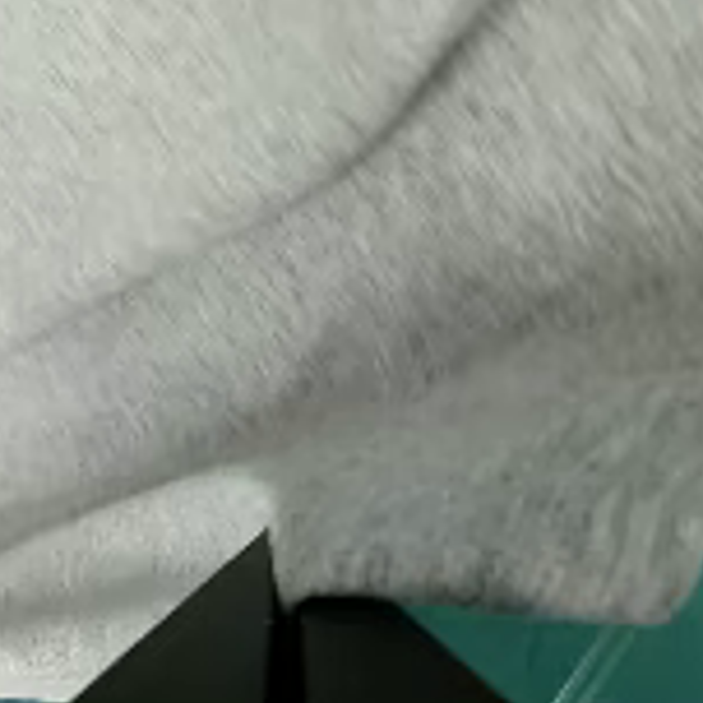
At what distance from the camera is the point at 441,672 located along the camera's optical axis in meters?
0.115

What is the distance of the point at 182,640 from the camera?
12.1cm

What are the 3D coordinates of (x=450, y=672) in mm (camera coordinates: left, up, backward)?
(-11, -35, -115)

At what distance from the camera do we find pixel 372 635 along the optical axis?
0.407ft

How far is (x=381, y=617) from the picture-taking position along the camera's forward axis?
0.422ft

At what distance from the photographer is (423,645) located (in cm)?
12.2

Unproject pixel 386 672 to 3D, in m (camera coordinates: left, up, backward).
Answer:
(-0.004, -0.035, -0.115)

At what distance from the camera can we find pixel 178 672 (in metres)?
0.113

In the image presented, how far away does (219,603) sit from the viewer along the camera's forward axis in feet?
0.436

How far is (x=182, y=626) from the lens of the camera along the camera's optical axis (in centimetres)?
12.5

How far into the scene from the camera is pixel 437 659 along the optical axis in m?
0.118
